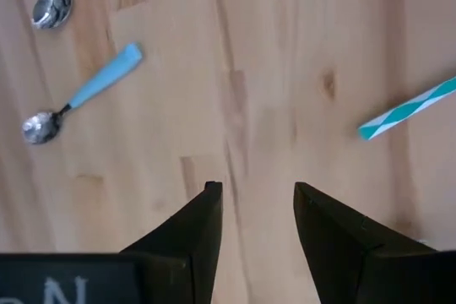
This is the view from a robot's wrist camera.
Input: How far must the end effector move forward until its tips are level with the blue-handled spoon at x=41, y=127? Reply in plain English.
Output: Depth-wise, along the approach, the blue-handled spoon at x=41, y=127 lies in front of the fingers by 16.0 cm.
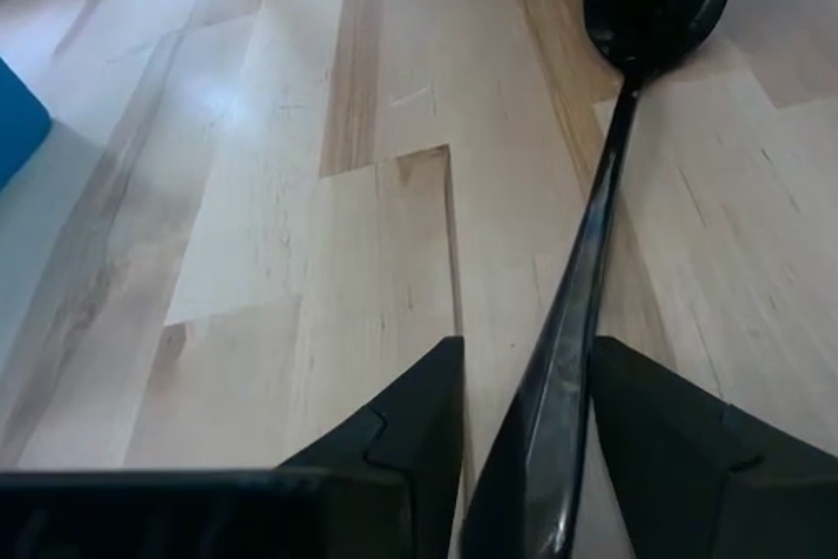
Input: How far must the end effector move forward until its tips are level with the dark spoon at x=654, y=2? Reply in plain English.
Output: Depth-wise, along the approach, the dark spoon at x=654, y=2 lies in front of the fingers by 7.1 cm.
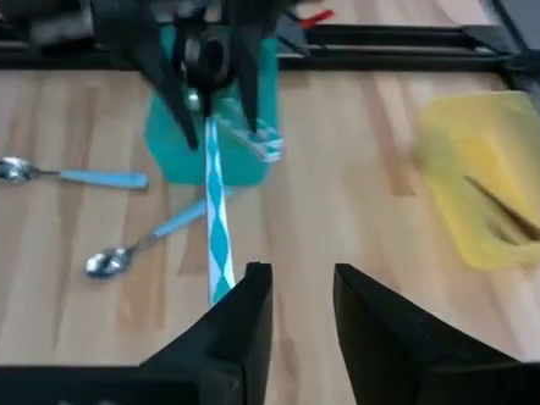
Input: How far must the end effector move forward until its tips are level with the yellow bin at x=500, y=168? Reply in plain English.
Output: Depth-wise, along the approach, the yellow bin at x=500, y=168 lies in front of the fingers by 36.3 cm.
